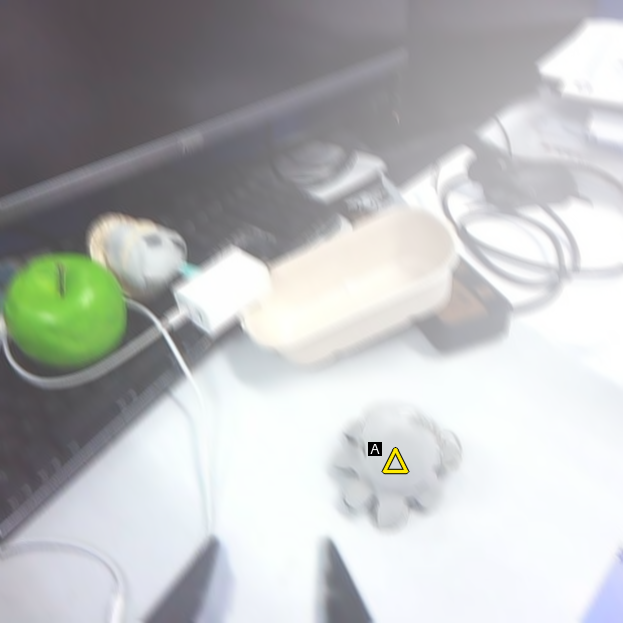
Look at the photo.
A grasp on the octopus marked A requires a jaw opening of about 3.2 inches.
